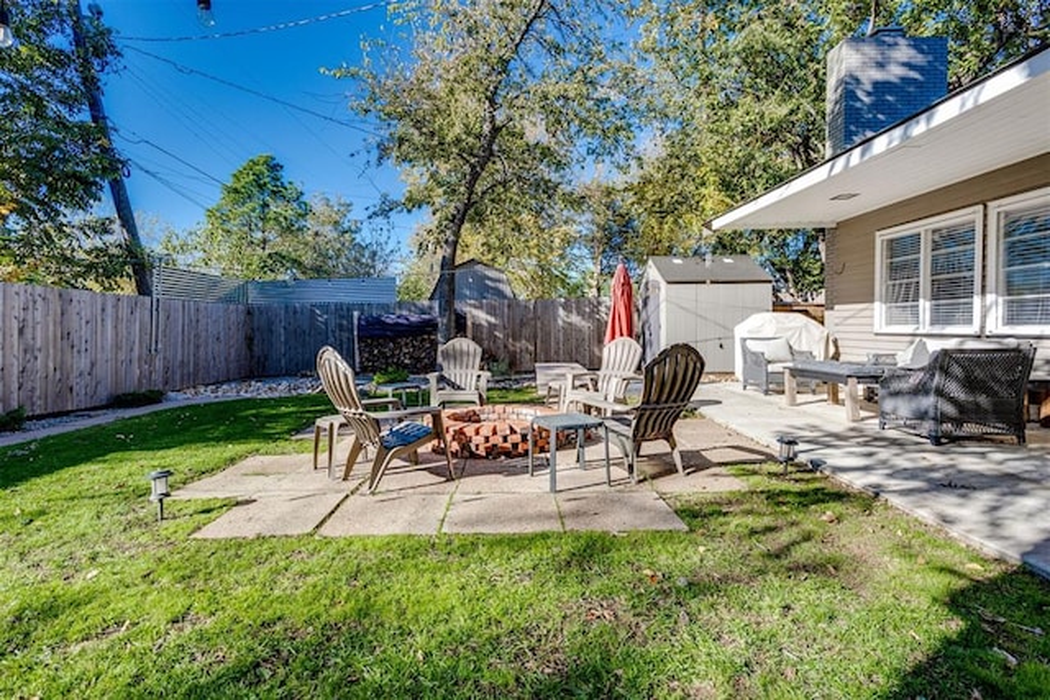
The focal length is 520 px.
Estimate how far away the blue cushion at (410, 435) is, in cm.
372.1
